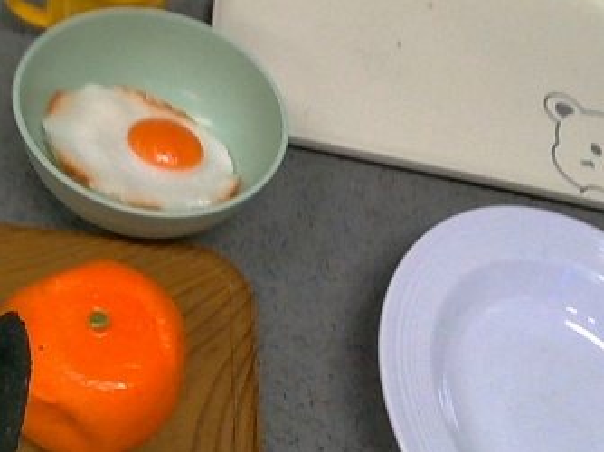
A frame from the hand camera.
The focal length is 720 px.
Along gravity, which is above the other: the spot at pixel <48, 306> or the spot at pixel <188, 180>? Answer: The spot at pixel <48, 306> is higher.
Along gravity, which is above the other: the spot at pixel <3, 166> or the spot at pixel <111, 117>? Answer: It's the spot at pixel <111, 117>.
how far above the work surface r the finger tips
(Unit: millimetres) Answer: The drop is 218 mm.
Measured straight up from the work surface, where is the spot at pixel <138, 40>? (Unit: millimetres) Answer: Its height is 43 mm.
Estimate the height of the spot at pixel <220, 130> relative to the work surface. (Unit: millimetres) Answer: Its height is 21 mm.
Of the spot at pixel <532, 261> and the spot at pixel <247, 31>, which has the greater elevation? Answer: The spot at pixel <532, 261> is higher.
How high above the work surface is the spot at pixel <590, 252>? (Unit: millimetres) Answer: Its height is 31 mm.
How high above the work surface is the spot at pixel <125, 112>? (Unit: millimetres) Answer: Its height is 26 mm.
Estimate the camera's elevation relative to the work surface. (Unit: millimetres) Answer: It's 304 mm up.
